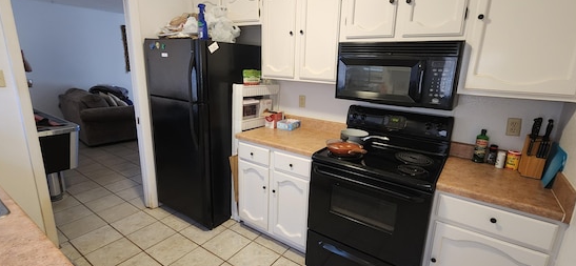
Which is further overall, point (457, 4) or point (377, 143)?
point (377, 143)

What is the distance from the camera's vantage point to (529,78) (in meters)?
1.39

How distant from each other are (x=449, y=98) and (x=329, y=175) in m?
0.79

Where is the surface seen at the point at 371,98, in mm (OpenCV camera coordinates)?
(525, -219, 1809)

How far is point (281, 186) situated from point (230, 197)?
0.69m

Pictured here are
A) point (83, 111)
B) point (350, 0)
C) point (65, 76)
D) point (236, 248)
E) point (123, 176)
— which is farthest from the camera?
point (65, 76)

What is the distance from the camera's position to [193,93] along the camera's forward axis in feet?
7.14

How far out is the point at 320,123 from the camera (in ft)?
7.95

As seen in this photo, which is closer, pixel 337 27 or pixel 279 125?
pixel 337 27

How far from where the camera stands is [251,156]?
7.28 feet

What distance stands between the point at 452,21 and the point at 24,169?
277 cm

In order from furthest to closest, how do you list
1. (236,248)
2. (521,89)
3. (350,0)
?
(236,248)
(350,0)
(521,89)

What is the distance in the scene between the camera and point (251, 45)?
243cm

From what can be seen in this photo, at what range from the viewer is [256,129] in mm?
2411

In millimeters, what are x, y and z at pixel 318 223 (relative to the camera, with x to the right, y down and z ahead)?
(200, 592, 1872)

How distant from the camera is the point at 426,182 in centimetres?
143

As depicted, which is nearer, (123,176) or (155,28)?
(155,28)

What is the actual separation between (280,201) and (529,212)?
1434 mm

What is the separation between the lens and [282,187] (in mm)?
2098

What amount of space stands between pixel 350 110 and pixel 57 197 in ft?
9.84

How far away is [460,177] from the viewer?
5.00 feet

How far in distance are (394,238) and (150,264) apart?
65.2 inches

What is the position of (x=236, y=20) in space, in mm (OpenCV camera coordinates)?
(-434, -947, 2426)
